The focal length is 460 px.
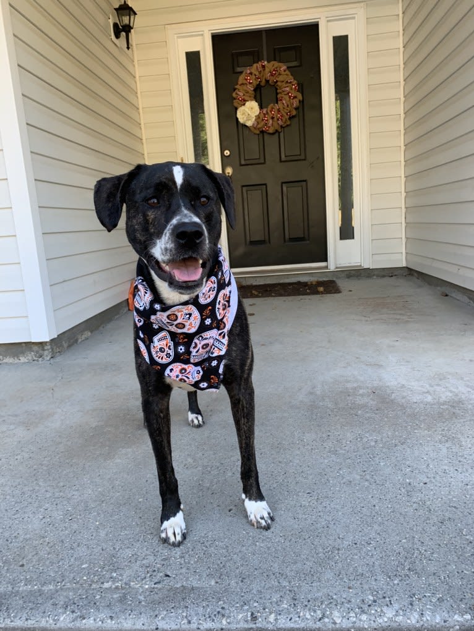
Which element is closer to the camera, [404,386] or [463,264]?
[404,386]

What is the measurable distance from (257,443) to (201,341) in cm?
70

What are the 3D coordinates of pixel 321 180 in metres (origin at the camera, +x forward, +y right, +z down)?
(5.33, 0.97, -1.55)

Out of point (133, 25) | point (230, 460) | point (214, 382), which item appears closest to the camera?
point (214, 382)

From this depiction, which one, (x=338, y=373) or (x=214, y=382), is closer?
(x=214, y=382)

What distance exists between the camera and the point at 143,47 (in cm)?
520

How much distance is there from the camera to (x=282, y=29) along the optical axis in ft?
16.8

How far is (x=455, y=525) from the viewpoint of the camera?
1.35 metres

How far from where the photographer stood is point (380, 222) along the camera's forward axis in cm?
535

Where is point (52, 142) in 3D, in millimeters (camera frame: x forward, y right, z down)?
(3318, -1316, -1239)

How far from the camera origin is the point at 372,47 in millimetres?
5012

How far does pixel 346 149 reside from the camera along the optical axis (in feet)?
17.2

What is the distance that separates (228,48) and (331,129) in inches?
58.0

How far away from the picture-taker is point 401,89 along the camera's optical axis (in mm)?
5078

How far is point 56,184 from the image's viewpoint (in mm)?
3346

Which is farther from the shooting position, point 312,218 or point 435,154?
point 312,218

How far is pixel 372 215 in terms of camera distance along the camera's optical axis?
5336mm

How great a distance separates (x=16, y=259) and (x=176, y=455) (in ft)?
6.18

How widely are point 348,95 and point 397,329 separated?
3.09 meters

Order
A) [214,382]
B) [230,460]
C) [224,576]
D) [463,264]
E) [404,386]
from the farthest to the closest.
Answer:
[463,264], [404,386], [230,460], [214,382], [224,576]

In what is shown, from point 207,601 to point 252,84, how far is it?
5142 millimetres

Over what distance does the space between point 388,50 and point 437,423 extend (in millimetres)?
4566

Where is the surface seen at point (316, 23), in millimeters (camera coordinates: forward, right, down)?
(5039, 863, -3178)
